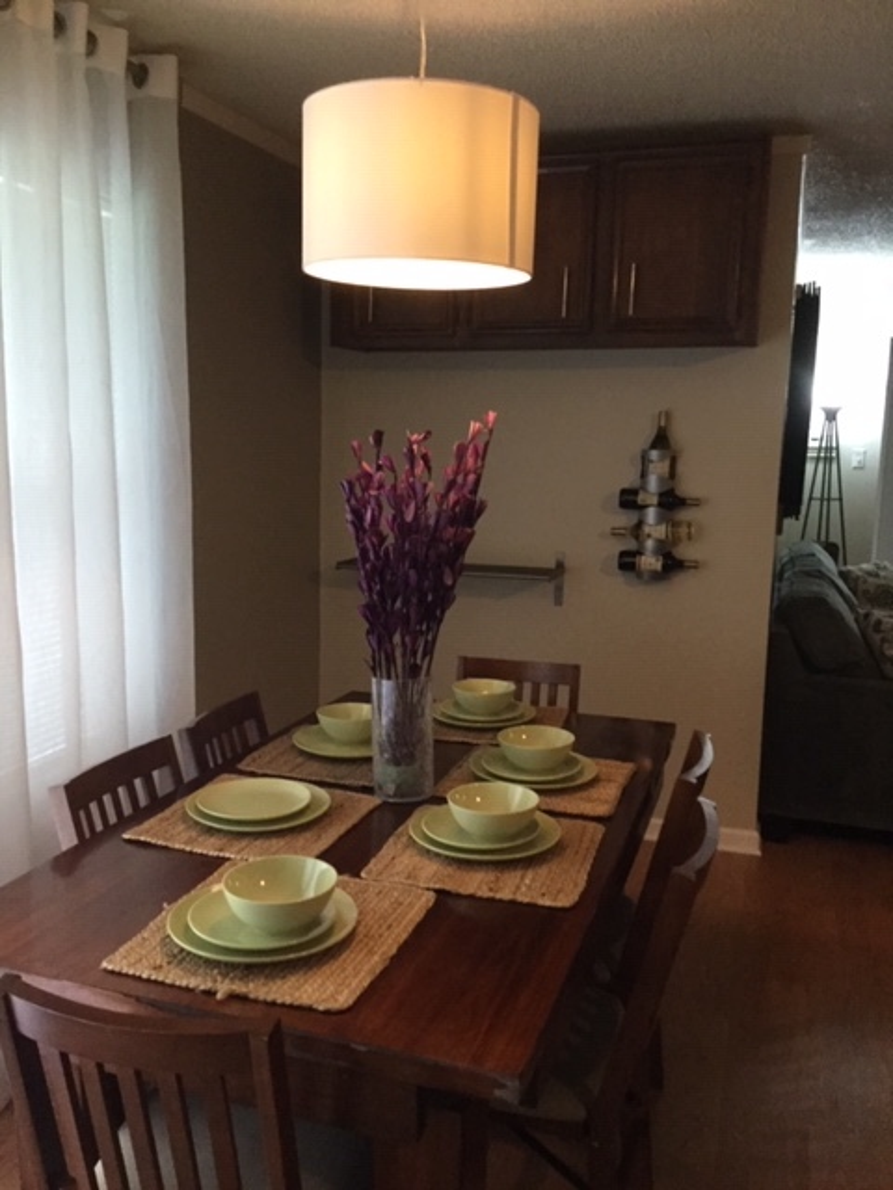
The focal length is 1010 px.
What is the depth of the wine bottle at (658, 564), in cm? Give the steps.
Edge pixels: (617, 563), (698, 566)
Real span: about 29.3 cm
Span in the image = sqrt((698 - 617)^2 + (566 - 563)^2) = 81 px
Depth = focal length * real span / span in the image = 1010 * 29.3 / 81 = 365.3 cm
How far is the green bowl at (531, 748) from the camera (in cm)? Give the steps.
Edge pixels: (497, 742), (574, 742)
Real span: about 16.2 cm
Span in the image = 574 - 497 = 77 px
Depth = focal length * real span / span in the image = 1010 * 16.2 / 77 = 212.5 cm
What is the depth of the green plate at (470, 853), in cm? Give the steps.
Edge pixels: (408, 829), (559, 841)
Real span: about 25.8 cm
Span in the image = sqrt((559 - 408)^2 + (841 - 829)^2) = 151 px
Depth = focal length * real span / span in the image = 1010 * 25.8 / 151 = 172.6 cm
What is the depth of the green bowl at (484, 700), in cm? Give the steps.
Edge pixels: (452, 696), (515, 698)
Real span: about 15.7 cm
Span in the image = sqrt((515 - 452)^2 + (698 - 696)^2) = 63 px
Depth = focal length * real span / span in the image = 1010 * 15.7 / 63 = 251.7 cm
